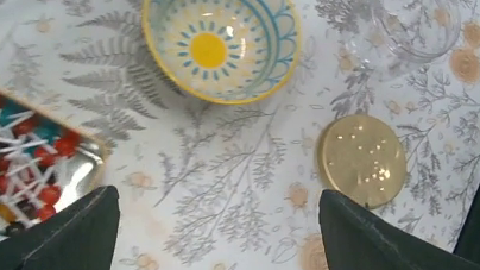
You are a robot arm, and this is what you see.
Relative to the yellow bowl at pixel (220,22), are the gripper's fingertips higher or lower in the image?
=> lower
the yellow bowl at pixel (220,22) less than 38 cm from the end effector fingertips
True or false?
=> true
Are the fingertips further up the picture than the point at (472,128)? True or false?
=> false
